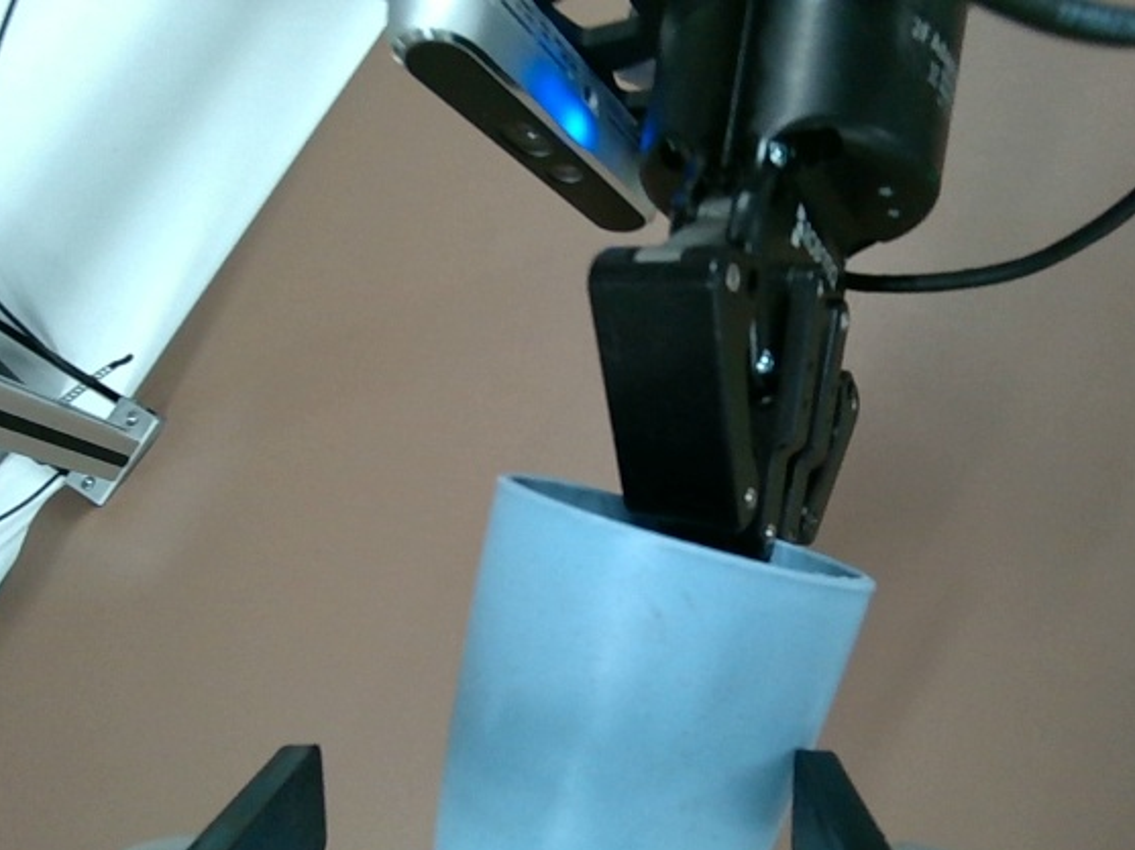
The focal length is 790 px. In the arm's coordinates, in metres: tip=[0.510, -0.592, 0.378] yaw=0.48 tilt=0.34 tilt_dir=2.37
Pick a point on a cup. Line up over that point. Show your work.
Cup: at (646, 681)
Going straight down, the gripper lands at: (555, 796)
Gap right in the picture ≈ 0.021 m
Gap up in the picture ≈ 0.023 m
Picture right, in the arm's axes = (cos(yaw), sin(yaw)) = (cos(0.48), sin(0.48)) = (0.887, 0.462)
Picture up, in the arm's axes = (-sin(yaw), cos(yaw)) = (-0.462, 0.887)
Move = gap right · picture right + gap up · picture up = 0.021 · (0.887, 0.462) + 0.023 · (-0.462, 0.887) = (0.008, 0.030) m
Goal = tip + move = (0.510, -0.592) + (0.008, 0.030) = (0.518, -0.562) m
Length of the move = √(0.008² + 0.030²) = 0.031 m
Lined up before moving (within 0.02 m)? 0.031 ≥ 0.02, so no
